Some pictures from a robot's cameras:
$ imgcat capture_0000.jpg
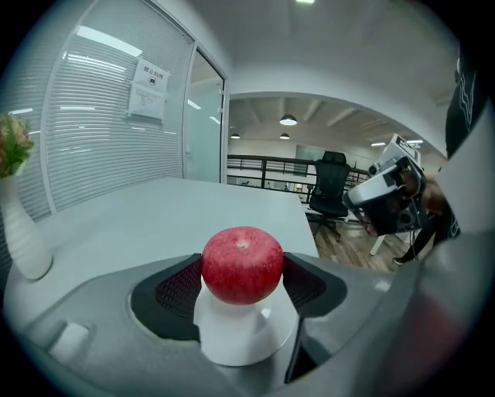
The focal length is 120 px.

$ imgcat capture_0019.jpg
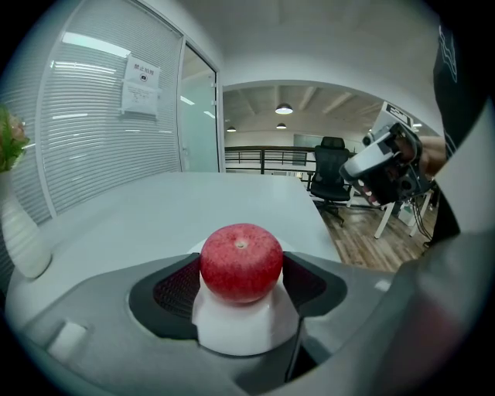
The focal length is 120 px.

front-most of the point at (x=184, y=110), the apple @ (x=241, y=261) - The apple @ (x=241, y=261)
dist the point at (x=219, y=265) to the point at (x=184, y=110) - 153 centimetres
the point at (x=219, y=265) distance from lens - 7 centimetres
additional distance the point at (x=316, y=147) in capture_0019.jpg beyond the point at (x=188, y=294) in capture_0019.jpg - 145 centimetres
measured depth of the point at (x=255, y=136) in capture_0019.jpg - 448 centimetres
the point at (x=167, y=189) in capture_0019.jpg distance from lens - 42 centimetres
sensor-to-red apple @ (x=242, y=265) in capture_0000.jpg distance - 7 centimetres
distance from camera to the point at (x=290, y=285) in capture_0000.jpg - 7 centimetres
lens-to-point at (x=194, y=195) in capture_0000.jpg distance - 51 centimetres
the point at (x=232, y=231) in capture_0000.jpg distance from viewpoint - 9 centimetres
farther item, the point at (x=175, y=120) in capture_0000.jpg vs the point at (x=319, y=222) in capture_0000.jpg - The point at (x=319, y=222) in capture_0000.jpg
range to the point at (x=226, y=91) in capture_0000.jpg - 160 centimetres
